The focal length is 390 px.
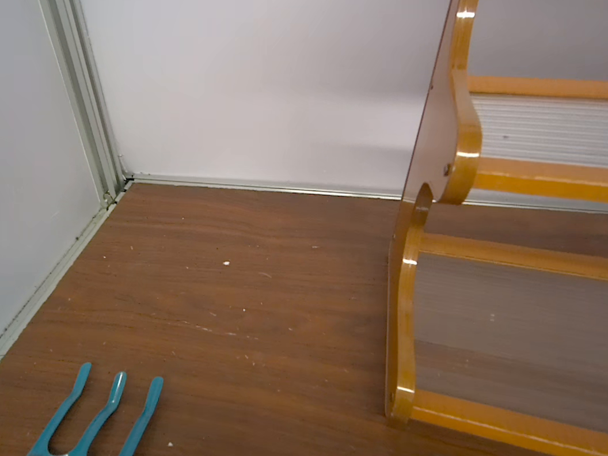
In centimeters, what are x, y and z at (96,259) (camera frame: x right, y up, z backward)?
(-22.6, -3.3, -38.6)

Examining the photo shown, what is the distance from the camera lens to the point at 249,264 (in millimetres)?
390

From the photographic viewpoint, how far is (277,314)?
0.343m

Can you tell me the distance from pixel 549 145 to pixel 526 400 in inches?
6.07

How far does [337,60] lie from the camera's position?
1.492 feet

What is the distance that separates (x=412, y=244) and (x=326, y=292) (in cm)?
9.8

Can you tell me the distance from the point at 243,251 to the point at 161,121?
0.230 m

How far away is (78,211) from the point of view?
0.462m

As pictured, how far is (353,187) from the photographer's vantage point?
1.765ft

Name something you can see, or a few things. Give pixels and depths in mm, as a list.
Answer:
- blue fork (88, 445): 229 mm

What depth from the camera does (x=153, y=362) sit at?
292 mm

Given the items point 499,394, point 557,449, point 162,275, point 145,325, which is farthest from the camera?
point 162,275

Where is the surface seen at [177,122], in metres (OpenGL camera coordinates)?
(-0.174, 0.132, -0.509)

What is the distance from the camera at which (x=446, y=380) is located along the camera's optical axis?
292 millimetres

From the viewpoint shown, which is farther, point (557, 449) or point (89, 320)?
point (89, 320)

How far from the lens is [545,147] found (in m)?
0.241

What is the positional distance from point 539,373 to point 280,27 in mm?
382

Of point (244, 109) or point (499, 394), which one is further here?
point (244, 109)
